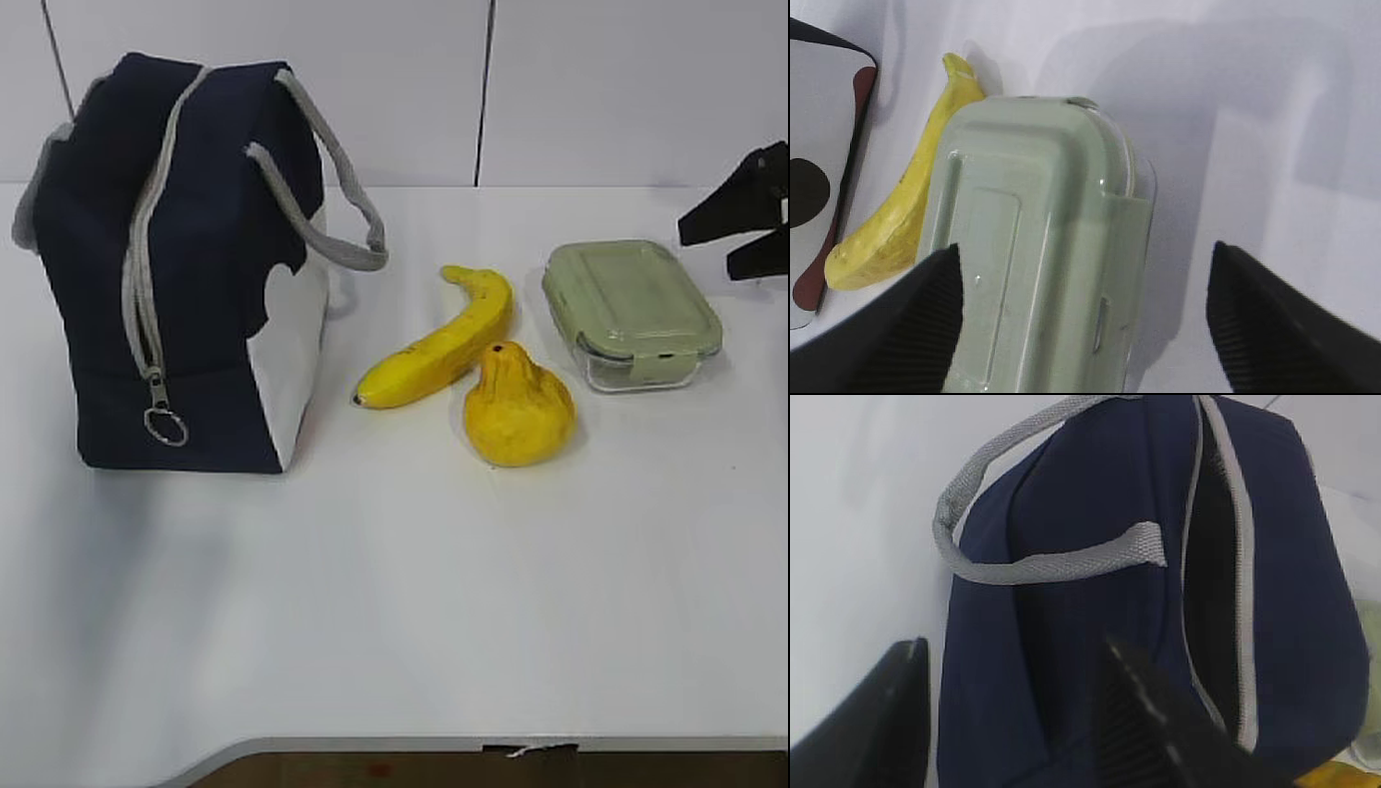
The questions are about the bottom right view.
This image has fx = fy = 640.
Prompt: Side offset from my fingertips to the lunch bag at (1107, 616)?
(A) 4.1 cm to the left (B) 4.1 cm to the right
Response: (B)

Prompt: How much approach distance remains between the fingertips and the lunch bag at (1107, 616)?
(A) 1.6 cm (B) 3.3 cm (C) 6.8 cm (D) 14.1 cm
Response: (D)

